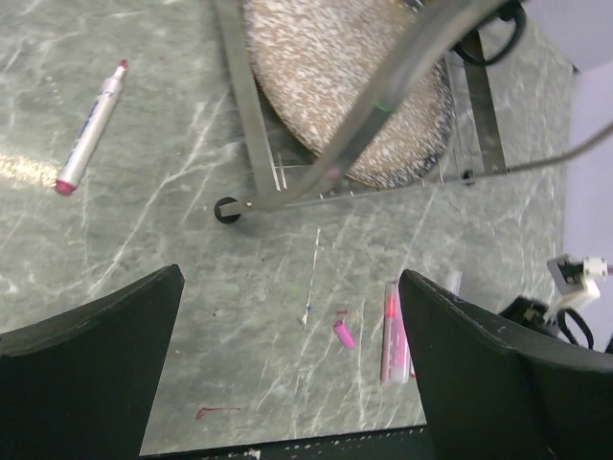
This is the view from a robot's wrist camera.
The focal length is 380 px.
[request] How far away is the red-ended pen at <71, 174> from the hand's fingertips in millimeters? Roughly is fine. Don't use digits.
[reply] two hundred four millimetres
